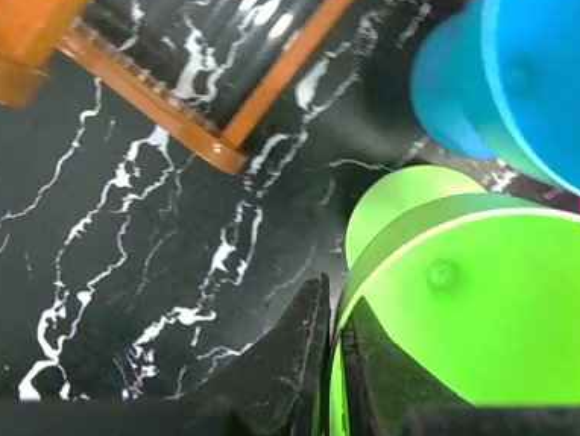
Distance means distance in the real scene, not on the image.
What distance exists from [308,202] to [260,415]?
242 millimetres

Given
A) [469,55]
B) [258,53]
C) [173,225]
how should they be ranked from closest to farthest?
[469,55]
[258,53]
[173,225]

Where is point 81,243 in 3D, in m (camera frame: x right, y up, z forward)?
(-0.110, -0.014, 0.327)

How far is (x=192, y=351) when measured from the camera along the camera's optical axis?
0.332 m

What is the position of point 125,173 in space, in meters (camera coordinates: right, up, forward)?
(-0.085, 0.023, 0.318)

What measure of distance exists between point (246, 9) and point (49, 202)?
0.144m

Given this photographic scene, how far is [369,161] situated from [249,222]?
7.0cm

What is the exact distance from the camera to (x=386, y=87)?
29.8 centimetres

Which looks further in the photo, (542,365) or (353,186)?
(353,186)

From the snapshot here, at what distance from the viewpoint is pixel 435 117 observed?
276mm

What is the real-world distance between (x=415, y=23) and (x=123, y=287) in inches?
8.09

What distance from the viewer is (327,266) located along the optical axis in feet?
1.040

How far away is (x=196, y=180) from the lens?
0.315 meters

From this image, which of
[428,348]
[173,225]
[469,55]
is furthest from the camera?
[173,225]

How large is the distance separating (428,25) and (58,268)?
0.760 feet

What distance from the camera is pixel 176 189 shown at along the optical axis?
31.7cm

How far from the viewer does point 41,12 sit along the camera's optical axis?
0.146 metres

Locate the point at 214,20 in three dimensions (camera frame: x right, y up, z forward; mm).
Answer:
(-37, 97, 299)

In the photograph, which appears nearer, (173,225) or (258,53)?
(258,53)

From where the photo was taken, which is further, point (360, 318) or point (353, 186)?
point (353, 186)

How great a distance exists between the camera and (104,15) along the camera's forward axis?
0.303m

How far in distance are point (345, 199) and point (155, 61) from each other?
118 millimetres

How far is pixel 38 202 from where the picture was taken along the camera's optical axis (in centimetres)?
32.5
